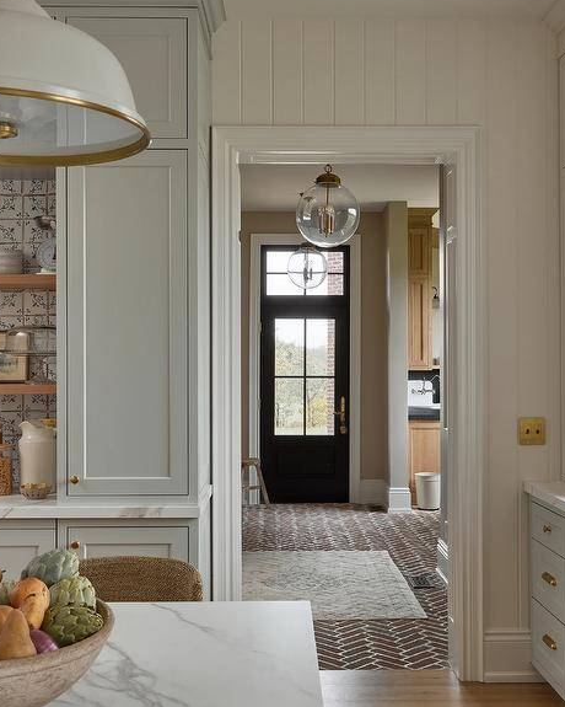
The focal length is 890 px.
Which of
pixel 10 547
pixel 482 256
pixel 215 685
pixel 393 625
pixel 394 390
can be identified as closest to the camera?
pixel 215 685

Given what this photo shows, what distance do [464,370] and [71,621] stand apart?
8.63ft

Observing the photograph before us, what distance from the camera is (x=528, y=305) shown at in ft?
12.3

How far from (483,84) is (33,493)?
2.46m

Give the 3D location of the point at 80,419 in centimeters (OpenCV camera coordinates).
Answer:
(-73, 24, 319)

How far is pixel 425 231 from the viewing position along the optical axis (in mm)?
8673

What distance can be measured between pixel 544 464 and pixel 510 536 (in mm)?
339

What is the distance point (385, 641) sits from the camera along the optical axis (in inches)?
169

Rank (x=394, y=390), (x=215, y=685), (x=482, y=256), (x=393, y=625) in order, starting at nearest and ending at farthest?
(x=215, y=685), (x=482, y=256), (x=393, y=625), (x=394, y=390)

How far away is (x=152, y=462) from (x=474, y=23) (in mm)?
2259

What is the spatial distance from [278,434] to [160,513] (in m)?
5.65

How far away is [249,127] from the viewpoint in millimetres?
3688

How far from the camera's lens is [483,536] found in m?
3.74

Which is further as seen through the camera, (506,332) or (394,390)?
(394,390)

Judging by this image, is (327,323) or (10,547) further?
(327,323)

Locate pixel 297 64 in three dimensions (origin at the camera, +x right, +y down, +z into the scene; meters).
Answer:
(0.06, -1.21, 3.71)

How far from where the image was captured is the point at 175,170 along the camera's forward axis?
3215mm

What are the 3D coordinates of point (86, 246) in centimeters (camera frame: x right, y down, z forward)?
(-71, -39, 320)

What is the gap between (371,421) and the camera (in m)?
8.67

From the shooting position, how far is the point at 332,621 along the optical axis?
4620 millimetres

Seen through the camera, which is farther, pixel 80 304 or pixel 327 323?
pixel 327 323

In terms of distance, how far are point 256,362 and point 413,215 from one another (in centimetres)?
208

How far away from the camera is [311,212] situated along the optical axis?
4.80m
